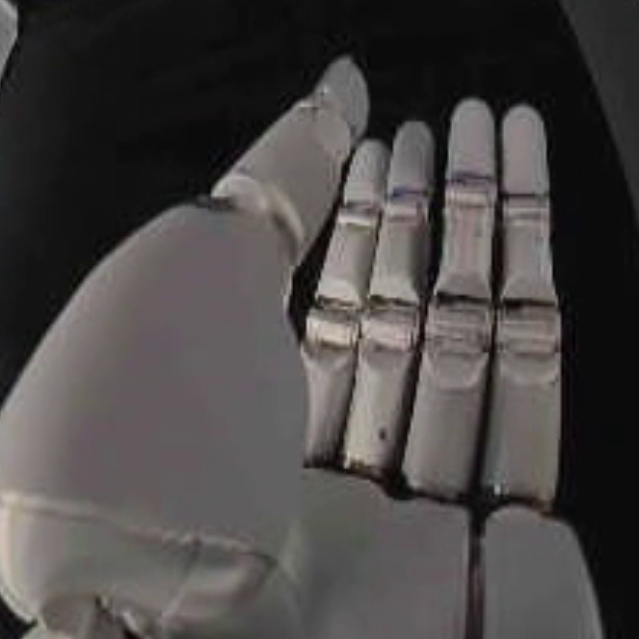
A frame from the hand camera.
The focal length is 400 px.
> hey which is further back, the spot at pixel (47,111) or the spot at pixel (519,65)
The spot at pixel (47,111).
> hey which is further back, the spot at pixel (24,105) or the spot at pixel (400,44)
The spot at pixel (24,105).
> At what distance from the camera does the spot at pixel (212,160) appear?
81.3 centimetres.
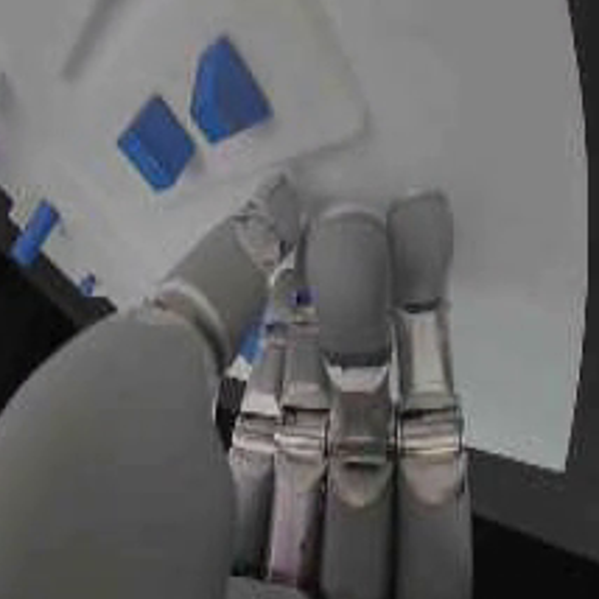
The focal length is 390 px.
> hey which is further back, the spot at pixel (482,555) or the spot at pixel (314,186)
The spot at pixel (482,555).
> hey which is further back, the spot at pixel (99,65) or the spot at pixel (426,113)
The spot at pixel (99,65).
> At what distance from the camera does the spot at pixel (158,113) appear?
11.3 centimetres.
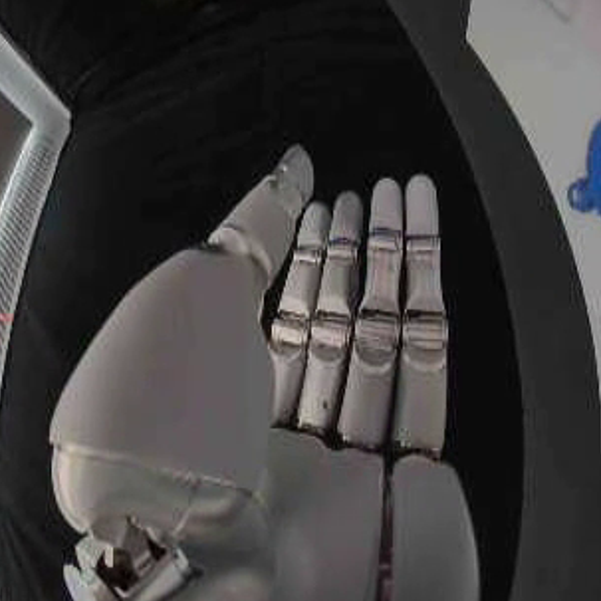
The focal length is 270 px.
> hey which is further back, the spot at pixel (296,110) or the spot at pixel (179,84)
The spot at pixel (179,84).
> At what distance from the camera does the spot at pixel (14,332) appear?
88.4 centimetres.
